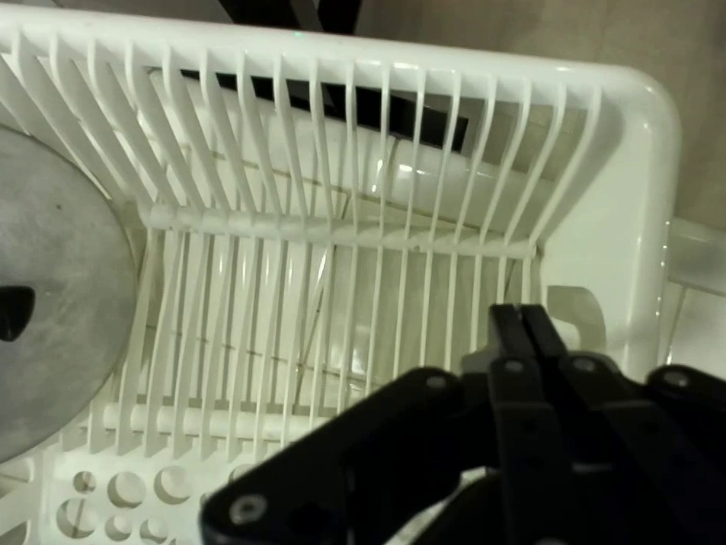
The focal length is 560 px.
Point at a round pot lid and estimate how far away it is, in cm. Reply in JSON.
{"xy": [21, 226], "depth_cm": 25.6}
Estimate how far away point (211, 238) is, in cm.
34.0
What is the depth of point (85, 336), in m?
0.29
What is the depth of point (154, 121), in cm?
25.9
